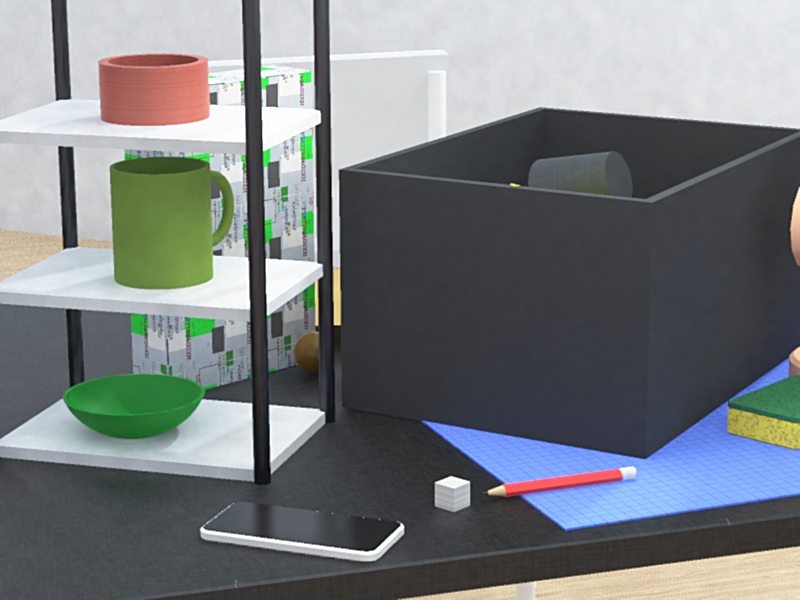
| the mug near 165,221 z distance from camera | 165cm |
| the sponge near 768,414 distance from viewpoint | 171cm |
| depth separation the pencil near 564,482 to the spot at pixel 99,245 | 398cm |
| depth of the spot at pixel 658,118 | 203cm |
| distance from camera to the spot at pixel 254,337 | 160cm |
| closer: the spot at pixel 666,282 or the spot at pixel 203,50 | the spot at pixel 666,282 |
| measured distance the mug near 165,221 to the pencil near 564,482 | 39cm |
| front-most of the spot at pixel 370,397, the spot at pixel 329,549 | the spot at pixel 329,549 |
